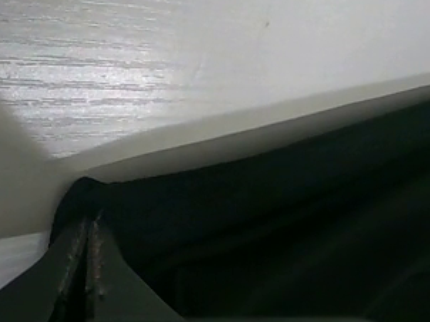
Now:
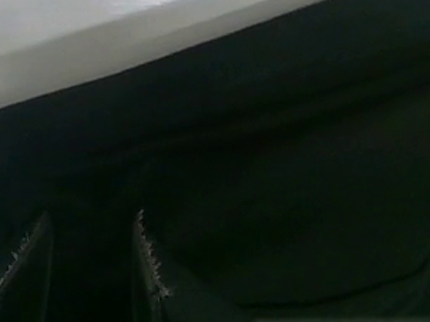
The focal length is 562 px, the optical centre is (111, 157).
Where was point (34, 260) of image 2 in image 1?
on the gripper
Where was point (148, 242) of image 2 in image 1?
on the gripper
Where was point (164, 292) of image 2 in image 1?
on the gripper
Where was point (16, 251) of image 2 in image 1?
on the gripper
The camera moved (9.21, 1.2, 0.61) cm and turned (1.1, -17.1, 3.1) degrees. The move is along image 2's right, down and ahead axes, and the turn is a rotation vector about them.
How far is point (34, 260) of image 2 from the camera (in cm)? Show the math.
Same point in image 1: it moves with the camera, so can't triangulate
Estimated depth ≈ 12.1 cm
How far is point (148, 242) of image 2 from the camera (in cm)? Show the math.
Same point in image 1: it moves with the camera, so can't triangulate
Estimated depth ≈ 12.1 cm
